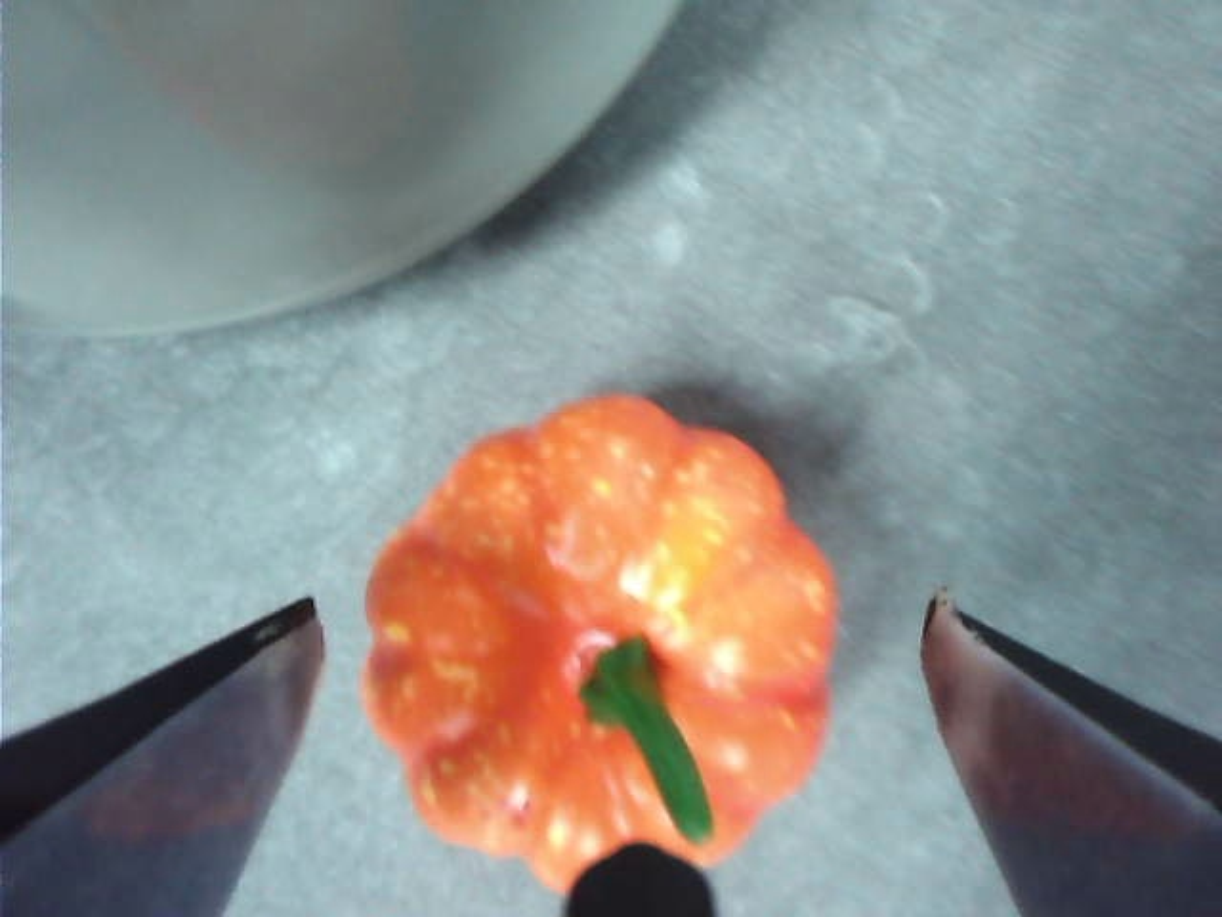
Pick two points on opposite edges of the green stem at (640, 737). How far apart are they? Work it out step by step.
Physical span ≈ 2.9 cm
Opposite edges: (605, 650), (680, 832)
Apparent span = √((680 - 605)² + (832 - 650)²) = 197 px
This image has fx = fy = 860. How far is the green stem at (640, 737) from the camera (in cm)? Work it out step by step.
Distance from the camera = focal length × physical span / apparent span = 860 × 2.9 / 197 = 12.7 cm
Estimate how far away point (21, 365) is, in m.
0.201
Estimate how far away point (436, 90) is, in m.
0.187
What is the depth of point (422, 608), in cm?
13.7
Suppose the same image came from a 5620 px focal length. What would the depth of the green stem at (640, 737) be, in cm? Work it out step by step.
Distance from the camera = focal length × physical span / apparent span = 5620 × 2.9 / 197 = 82.7 cm
